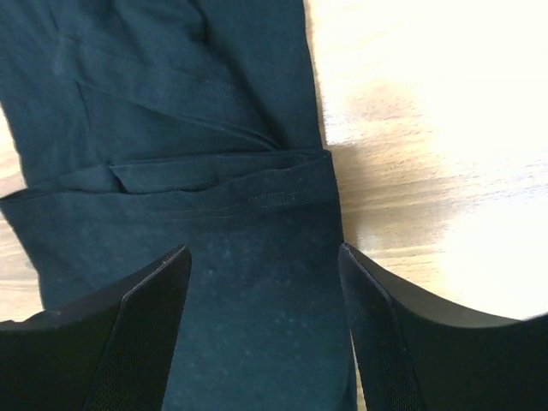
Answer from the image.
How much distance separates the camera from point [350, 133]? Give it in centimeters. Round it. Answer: 18 cm
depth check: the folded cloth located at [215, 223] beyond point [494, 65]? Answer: yes
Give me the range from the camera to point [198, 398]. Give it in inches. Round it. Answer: 10 in
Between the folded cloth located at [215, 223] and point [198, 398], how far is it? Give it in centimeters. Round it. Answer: 14 cm
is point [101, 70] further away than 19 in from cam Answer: no
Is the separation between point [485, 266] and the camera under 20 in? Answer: yes
